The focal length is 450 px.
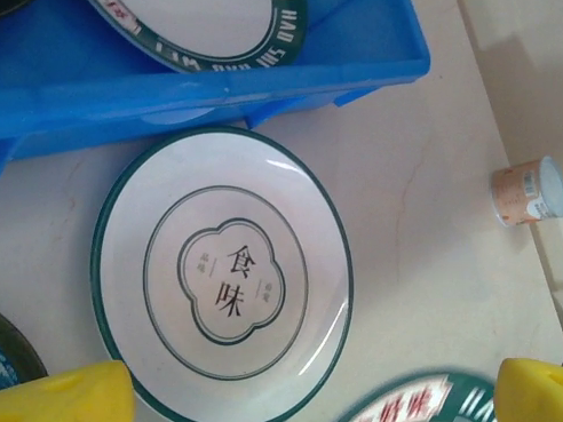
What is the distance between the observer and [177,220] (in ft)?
0.861

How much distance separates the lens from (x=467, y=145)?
20.73 inches

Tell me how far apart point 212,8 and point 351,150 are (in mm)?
158

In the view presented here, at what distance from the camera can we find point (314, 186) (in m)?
0.319

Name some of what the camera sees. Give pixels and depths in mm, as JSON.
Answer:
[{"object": "green-and-red-rimmed plate", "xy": [185, 0], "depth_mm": 292}, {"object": "blue plastic bin", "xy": [227, 84], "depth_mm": 186}, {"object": "white grey-patterned plate", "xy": [223, 278], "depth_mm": 274}, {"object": "small cup", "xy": [531, 192], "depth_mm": 501}]

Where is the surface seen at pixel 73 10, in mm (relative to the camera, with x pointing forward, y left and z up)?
(249, 112, 109)

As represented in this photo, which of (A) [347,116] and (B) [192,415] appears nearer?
(B) [192,415]

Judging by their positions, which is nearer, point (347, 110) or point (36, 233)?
point (36, 233)

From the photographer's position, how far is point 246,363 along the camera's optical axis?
270 millimetres

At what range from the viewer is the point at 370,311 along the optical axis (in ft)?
1.168

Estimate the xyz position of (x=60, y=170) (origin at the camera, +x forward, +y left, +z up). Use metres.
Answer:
(0.232, 0.111, 0.020)

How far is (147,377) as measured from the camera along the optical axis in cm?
22.8

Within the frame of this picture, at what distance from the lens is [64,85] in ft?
0.476

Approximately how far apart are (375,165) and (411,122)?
88mm

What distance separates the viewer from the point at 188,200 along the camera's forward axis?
0.269 meters

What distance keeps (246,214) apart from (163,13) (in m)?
0.133

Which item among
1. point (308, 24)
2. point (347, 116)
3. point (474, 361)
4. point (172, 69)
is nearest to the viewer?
point (172, 69)

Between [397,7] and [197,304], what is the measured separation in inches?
9.24
